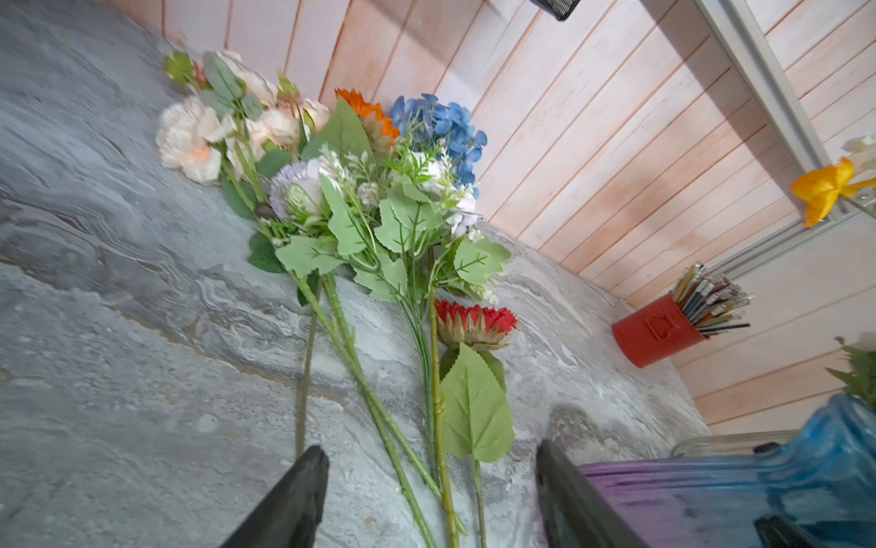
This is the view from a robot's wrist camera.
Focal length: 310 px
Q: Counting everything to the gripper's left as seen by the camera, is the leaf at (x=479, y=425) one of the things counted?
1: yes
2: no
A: 2
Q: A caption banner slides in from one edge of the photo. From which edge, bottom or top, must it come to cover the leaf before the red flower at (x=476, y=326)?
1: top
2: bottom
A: 2
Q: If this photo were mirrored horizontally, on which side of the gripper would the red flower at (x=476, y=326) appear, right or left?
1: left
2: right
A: 1
